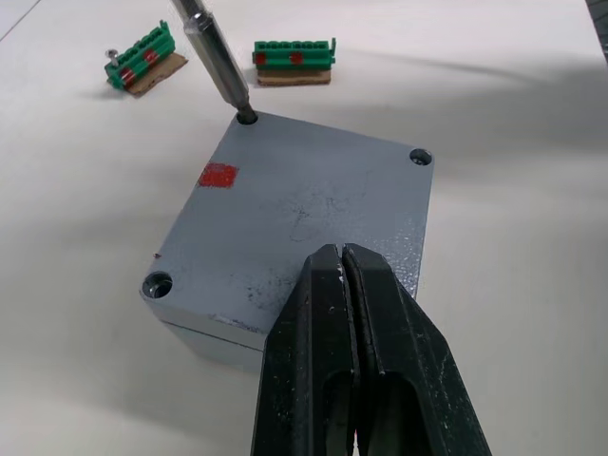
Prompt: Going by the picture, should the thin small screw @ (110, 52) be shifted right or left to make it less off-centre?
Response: right

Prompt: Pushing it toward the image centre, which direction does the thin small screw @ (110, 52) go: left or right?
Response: right

